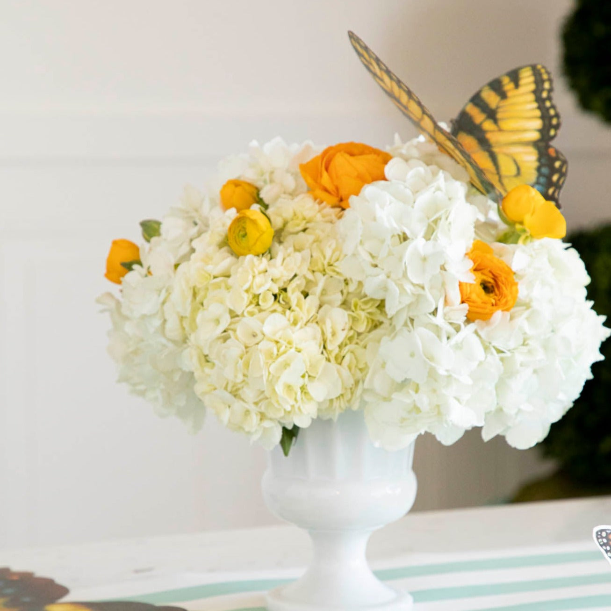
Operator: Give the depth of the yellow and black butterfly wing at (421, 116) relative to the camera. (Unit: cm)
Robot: roughly 84.2 cm
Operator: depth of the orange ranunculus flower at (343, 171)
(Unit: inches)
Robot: roughly 33.3 in
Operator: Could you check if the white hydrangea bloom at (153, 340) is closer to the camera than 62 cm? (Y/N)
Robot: N
